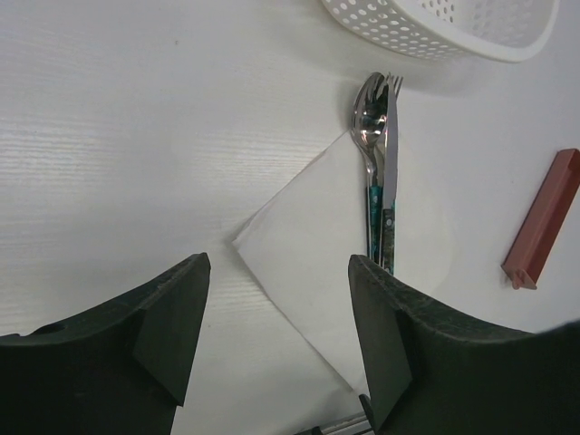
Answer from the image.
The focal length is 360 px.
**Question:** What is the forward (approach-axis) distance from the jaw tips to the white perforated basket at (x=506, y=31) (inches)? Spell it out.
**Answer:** eleven inches

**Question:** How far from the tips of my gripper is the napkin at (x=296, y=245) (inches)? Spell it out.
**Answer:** six inches

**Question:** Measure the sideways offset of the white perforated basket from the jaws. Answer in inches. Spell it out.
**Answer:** eight inches to the right

